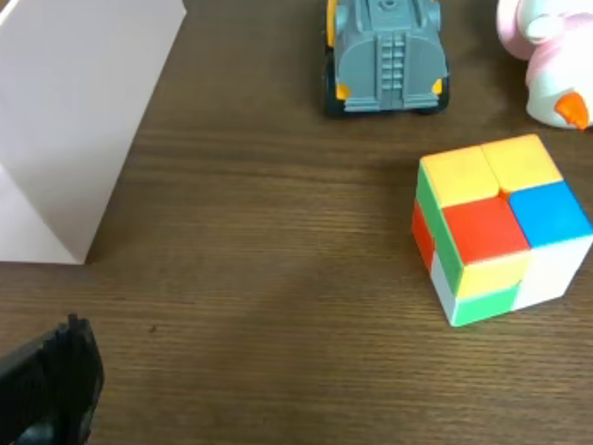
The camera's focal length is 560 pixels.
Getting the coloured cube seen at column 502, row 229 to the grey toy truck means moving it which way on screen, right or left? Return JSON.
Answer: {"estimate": "left"}
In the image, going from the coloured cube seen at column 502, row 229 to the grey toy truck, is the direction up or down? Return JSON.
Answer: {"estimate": "up"}
